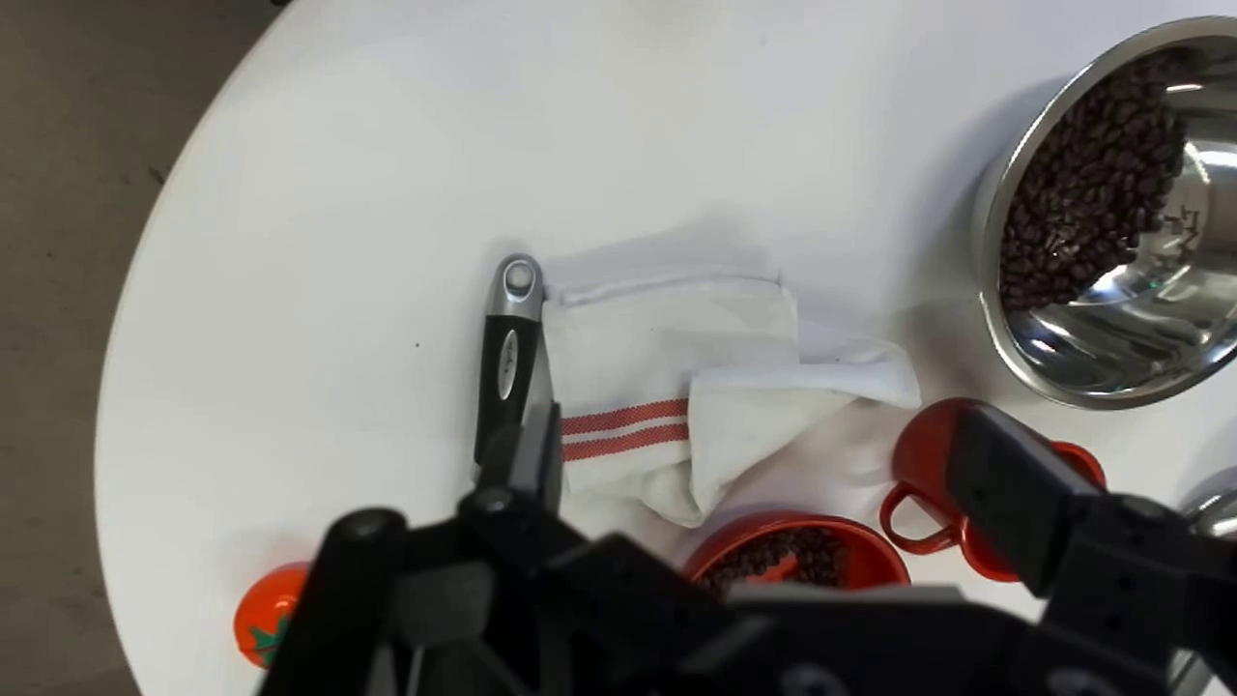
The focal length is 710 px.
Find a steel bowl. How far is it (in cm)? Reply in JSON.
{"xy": [1156, 333], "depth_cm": 39.4}
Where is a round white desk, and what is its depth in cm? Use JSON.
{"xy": [310, 289], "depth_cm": 38.1}
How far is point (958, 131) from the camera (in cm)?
41.1
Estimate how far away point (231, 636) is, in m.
0.444
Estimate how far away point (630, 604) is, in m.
0.086
